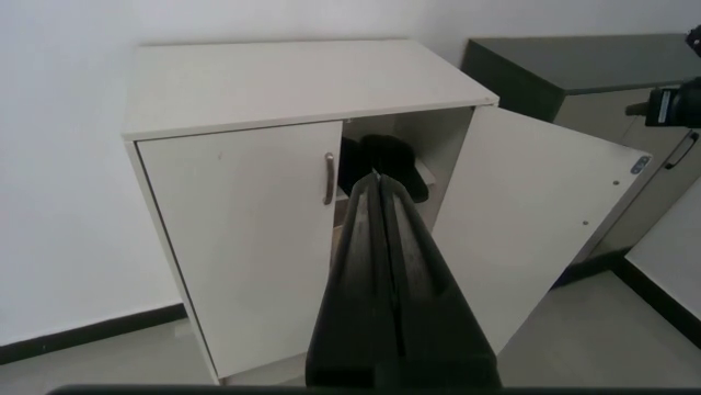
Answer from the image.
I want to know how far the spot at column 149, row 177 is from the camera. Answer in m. 0.421 m
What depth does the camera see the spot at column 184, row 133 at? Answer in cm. 40.5 cm
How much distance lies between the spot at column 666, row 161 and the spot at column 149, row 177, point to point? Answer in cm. 125.2 cm
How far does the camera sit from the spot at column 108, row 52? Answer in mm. 597 mm
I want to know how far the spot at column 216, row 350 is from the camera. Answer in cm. 72.2 cm
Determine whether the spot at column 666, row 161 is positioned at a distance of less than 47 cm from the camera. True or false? false
